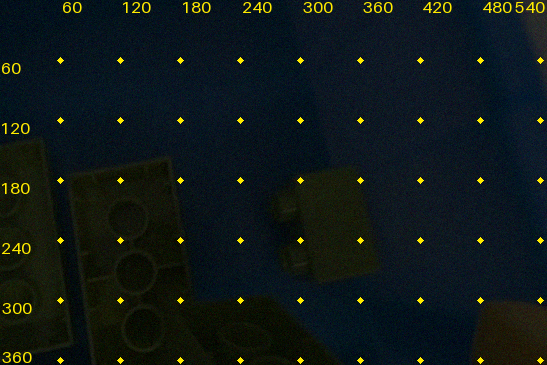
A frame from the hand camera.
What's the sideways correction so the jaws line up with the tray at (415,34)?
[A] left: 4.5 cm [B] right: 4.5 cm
[B]
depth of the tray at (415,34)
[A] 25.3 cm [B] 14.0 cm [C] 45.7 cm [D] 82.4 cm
[B]
